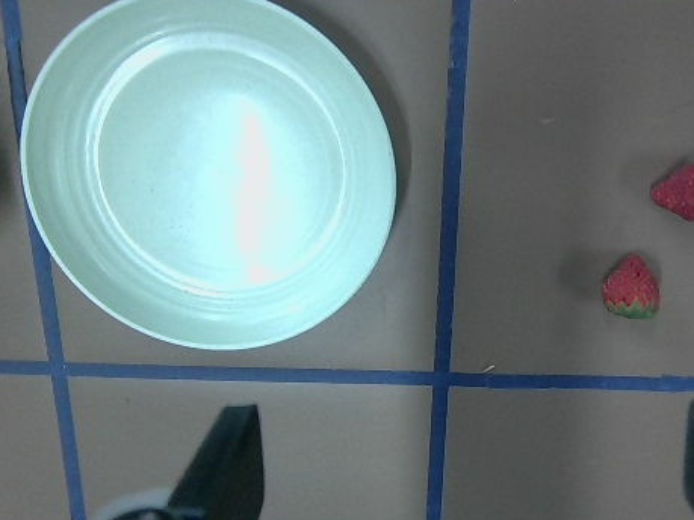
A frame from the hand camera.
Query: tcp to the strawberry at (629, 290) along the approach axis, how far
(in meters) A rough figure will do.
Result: Approximately 0.23 meters.
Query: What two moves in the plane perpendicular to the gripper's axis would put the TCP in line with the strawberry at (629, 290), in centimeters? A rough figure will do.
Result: The gripper should go 10 centimeters to the right and 3 centimeters down.
